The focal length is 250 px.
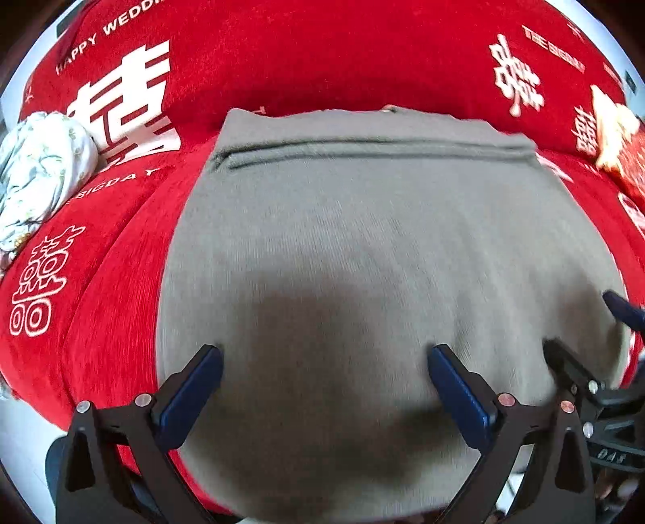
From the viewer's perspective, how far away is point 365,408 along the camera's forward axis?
96 mm

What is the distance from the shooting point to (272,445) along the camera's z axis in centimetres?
8.8

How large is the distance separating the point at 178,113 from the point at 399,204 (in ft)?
1.51

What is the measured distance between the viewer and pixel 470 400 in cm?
6.6

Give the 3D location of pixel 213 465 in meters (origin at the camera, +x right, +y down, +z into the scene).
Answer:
(-0.051, 0.087, 0.080)

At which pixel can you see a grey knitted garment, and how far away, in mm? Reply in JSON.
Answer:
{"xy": [363, 250], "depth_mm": 138}

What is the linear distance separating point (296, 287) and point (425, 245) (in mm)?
80

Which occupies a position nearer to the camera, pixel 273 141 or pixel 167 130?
pixel 273 141

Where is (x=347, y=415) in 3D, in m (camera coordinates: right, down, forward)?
(0.010, 0.060, 0.094)

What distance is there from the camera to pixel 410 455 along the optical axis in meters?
0.08

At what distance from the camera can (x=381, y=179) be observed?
0.18 metres

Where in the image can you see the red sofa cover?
(322, 60)

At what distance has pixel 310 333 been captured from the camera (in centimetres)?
11.4

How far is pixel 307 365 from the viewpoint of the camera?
0.11 m

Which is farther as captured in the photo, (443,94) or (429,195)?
(443,94)

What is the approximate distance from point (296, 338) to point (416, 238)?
9.1cm

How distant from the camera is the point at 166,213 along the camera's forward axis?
0.18 metres

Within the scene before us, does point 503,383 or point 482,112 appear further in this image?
point 482,112

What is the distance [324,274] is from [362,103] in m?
0.41
